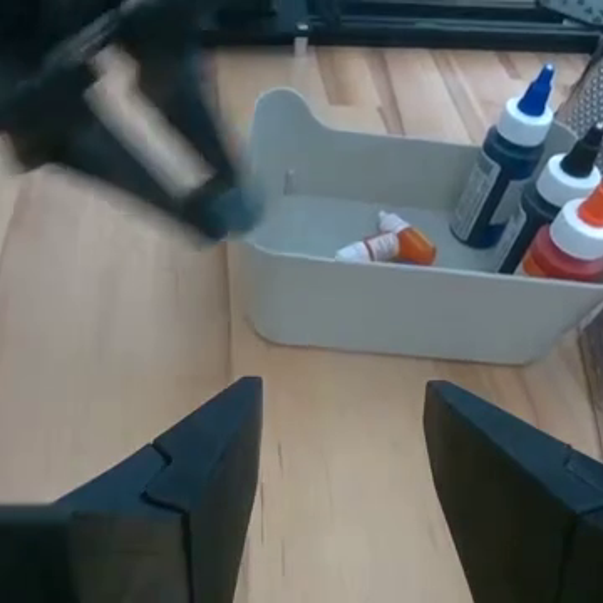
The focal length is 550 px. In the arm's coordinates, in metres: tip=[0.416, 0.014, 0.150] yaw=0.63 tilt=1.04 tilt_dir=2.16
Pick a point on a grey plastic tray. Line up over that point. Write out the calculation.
Grey plastic tray: at (454, 312)
Going straight down, the gripper lands at: (298, 582)
Error right in the picture ≈ 0.072 m
Error up in the picture ≈ 0.113 m
Picture right, in the arm's axes = (cos(yaw), sin(yaw)) = (cos(0.63), sin(0.63)) = (0.808, 0.589)
Picture up, in the arm's axes = (-sin(yaw), cos(yaw)) = (-0.589, 0.808)
Move = error right * picture right + error up * picture up = 0.072 * (0.808, 0.589) + 0.113 * (-0.589, 0.808) = (-0.008, 0.134) m
Target = tip + move = (0.416, 0.014) + (-0.008, 0.134) = (0.408, 0.148) m
Distance to move = sqrt((-0.008)^2 + 0.134^2) = 0.134 m
Lined up before moving (within 0.02 m)? 0.134 >= 0.02, so no
